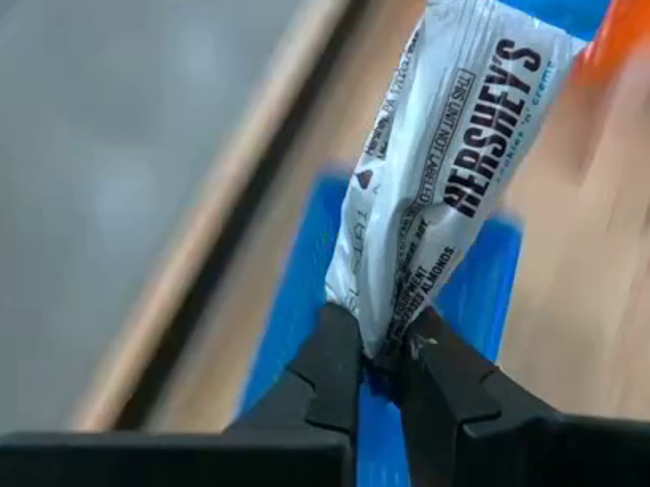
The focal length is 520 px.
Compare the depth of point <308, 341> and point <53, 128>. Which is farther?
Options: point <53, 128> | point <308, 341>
point <53, 128>

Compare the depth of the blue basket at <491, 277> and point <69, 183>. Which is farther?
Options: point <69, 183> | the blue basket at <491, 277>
point <69, 183>

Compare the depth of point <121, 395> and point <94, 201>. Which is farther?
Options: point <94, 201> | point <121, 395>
point <94, 201>

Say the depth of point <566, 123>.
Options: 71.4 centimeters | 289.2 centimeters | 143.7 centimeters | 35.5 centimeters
35.5 centimeters

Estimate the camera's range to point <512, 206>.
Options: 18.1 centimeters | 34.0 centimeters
34.0 centimeters

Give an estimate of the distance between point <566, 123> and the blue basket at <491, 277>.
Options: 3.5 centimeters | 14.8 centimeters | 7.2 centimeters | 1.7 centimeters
14.8 centimeters

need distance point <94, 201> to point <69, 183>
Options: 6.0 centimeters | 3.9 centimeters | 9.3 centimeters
9.3 centimeters

